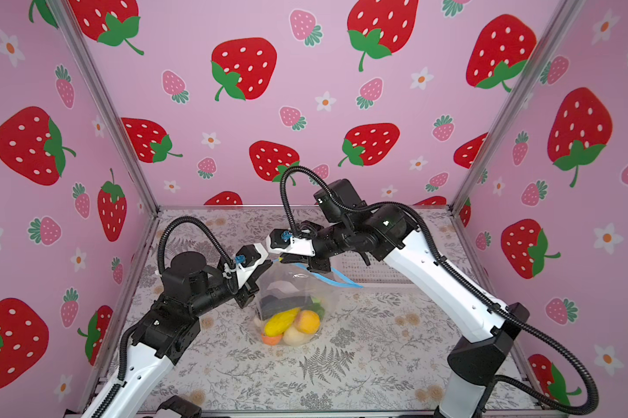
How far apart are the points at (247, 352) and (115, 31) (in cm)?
91.0
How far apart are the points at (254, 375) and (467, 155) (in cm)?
100.5
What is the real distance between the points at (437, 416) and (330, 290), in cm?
44.0
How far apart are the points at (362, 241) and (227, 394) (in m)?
0.580
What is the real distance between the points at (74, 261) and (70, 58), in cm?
52.4
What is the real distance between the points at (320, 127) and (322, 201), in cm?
55.0
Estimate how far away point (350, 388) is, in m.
0.824
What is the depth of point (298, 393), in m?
0.819
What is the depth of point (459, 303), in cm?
46.2
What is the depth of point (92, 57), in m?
0.846
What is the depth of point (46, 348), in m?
0.725
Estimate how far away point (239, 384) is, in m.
0.834
